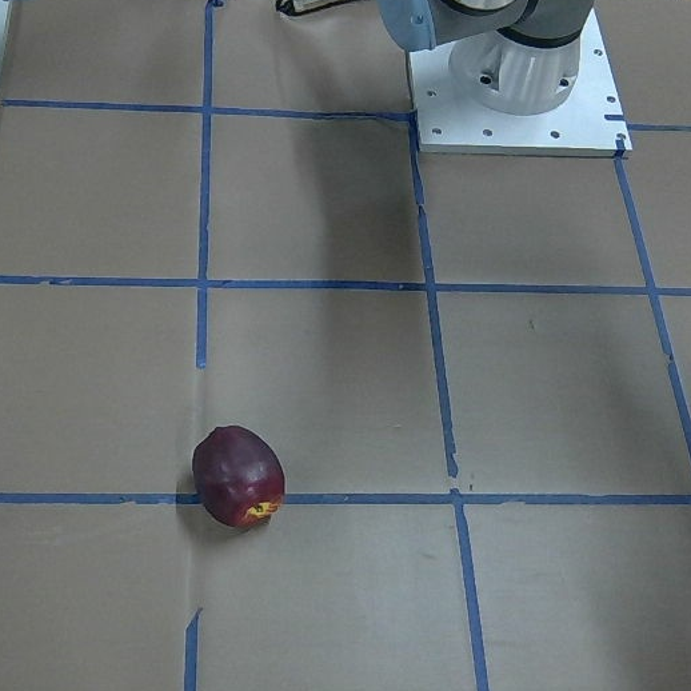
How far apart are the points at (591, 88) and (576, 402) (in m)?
0.43
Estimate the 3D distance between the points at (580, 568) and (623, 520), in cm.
6.7
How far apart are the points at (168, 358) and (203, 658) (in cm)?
29.5
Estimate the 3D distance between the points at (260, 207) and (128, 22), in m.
0.33
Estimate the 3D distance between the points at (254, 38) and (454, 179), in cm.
31.7
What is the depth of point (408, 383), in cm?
92.3
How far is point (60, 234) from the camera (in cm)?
99.5
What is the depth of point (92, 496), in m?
0.85
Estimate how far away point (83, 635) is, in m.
0.79
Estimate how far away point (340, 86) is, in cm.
111.0
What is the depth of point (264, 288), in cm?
97.4
